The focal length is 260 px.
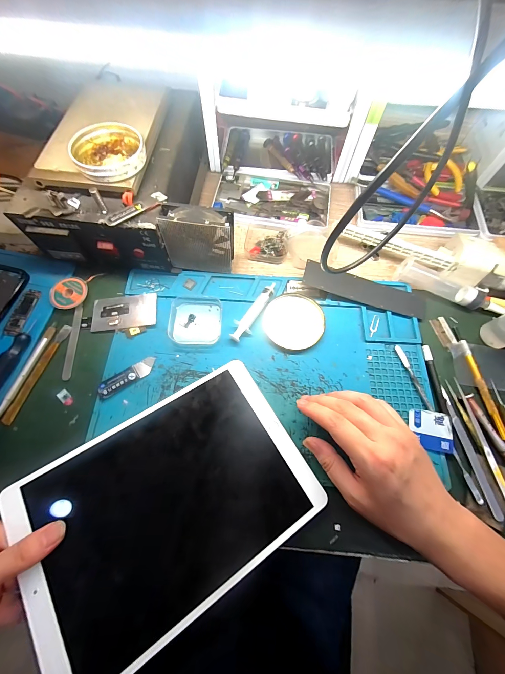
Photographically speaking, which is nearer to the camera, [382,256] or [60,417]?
[60,417]

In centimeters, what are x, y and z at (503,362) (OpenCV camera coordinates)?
(30.9, 3.1, 32.1)

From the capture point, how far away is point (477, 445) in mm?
281

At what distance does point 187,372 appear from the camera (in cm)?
30.9

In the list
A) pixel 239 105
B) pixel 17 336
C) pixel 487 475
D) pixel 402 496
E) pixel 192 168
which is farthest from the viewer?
pixel 192 168

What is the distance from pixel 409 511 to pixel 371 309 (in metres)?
0.223

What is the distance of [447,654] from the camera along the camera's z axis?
2.495ft

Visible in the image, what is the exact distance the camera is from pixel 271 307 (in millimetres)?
331

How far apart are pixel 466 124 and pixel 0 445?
0.784 meters

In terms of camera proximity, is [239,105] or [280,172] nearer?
[239,105]

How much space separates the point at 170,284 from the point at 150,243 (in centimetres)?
6.3

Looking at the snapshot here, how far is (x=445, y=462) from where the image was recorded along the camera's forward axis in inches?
10.77

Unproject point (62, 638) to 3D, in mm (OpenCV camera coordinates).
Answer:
(-143, 228, 198)

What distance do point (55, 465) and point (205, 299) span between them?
22.6 centimetres

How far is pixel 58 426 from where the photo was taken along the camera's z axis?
0.933 feet

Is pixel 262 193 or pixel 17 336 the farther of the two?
pixel 262 193

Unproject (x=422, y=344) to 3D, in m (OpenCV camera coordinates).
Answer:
(0.214, 0.010, 0.328)

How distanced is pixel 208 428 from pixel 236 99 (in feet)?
1.398

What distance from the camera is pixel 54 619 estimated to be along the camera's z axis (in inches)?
7.94

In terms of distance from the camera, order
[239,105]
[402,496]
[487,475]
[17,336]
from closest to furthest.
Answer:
[402,496] < [487,475] < [17,336] < [239,105]

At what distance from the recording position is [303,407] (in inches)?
10.25

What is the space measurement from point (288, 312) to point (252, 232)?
0.485ft

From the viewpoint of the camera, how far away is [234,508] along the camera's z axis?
248mm
